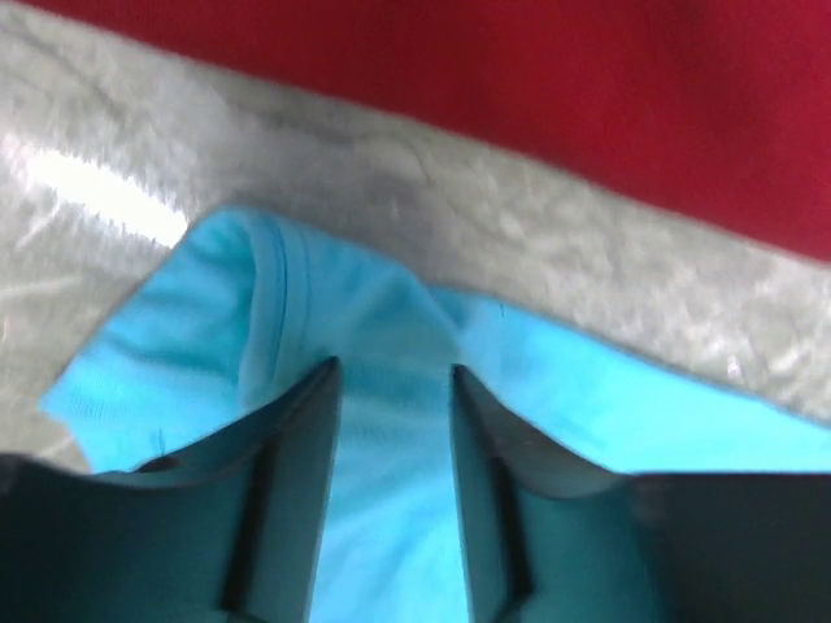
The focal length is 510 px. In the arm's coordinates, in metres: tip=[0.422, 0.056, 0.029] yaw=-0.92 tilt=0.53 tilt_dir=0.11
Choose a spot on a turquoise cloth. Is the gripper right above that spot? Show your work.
Turquoise cloth: pixel (261, 297)
Where the gripper would land: (390, 368)
Gap right in the image ~ -0.034 m
Gap up in the image ~ 0.031 m
Image right, in the arm's axes = (cos(yaw), sin(yaw)) = (cos(-0.92), sin(-0.92)) = (0.606, -0.796)
Image up, in the arm's axes = (-sin(yaw), cos(yaw)) = (0.796, 0.606)
Move = gap right * image right + gap up * image up = -0.034 * (0.606, -0.796) + 0.031 * (0.796, 0.606) = (0.004, 0.046) m
New position = tip + move = (0.422, 0.056) + (0.004, 0.046) = (0.426, 0.102) m
Distance to move = sqrt(0.004**2 + 0.046**2) = 0.046 m
Lined up (within 0.02 m)? 0.046 >= 0.02, so no
